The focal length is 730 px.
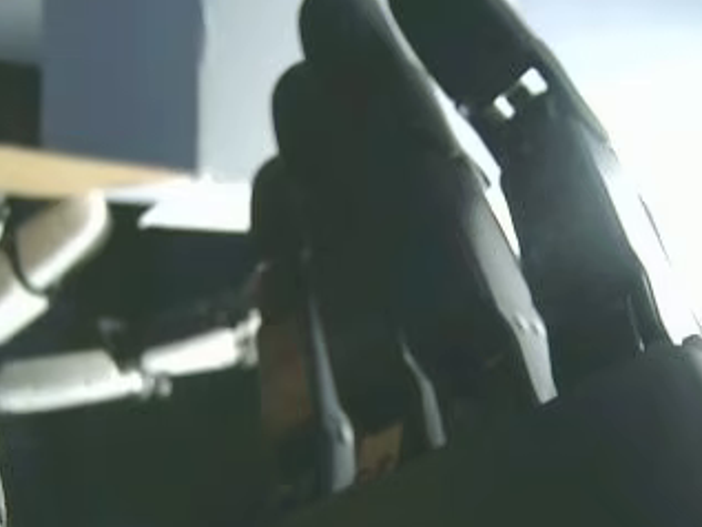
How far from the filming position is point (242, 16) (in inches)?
9.63

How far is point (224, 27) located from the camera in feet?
0.79

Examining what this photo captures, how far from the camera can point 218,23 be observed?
9.41 inches

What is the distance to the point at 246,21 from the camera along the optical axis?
24.6 centimetres
